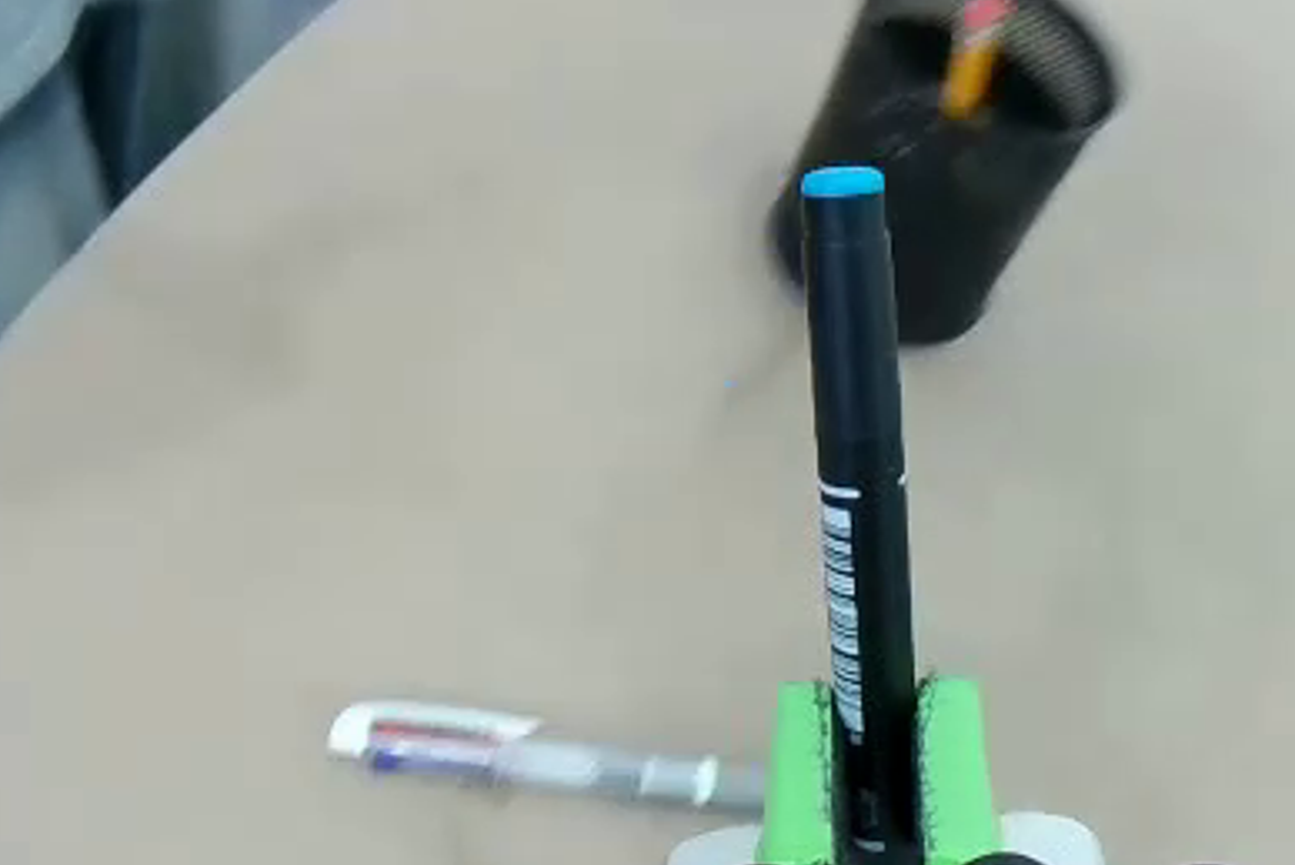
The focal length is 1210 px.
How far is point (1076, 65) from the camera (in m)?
0.349
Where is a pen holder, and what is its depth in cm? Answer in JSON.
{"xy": [969, 182], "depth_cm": 33.0}
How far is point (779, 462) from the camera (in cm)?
35.3
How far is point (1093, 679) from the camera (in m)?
0.347
